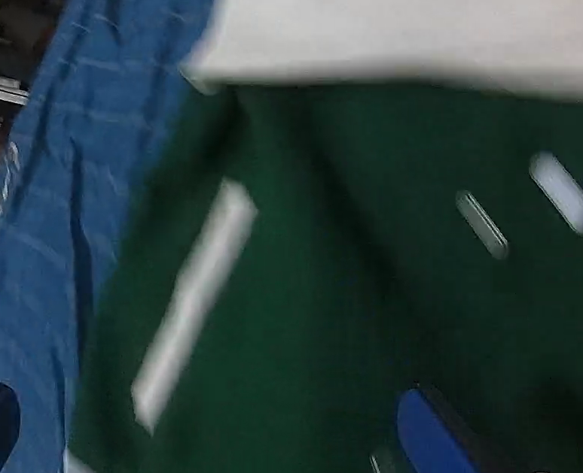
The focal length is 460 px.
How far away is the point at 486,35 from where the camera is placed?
204 mm

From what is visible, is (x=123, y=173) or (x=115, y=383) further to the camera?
(x=123, y=173)

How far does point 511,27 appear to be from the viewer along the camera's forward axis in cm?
19.6

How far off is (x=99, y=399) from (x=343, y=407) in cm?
18.8

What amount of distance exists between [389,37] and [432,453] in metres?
0.214

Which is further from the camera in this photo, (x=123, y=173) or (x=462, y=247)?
(x=123, y=173)

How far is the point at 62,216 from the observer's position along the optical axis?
0.465 metres

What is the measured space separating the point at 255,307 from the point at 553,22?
217 mm

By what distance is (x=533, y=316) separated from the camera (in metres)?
0.161

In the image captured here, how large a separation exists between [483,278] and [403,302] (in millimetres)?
38

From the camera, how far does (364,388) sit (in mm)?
195

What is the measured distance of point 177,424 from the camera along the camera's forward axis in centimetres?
25.2

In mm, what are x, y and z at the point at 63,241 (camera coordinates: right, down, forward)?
(-240, 5, 449)

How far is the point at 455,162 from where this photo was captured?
204mm

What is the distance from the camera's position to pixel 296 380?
0.706 feet

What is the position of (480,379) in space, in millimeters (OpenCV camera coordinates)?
(76, 55, 166)

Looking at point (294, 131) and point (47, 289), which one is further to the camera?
point (47, 289)

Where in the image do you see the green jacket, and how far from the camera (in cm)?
[466,342], 17.5 cm
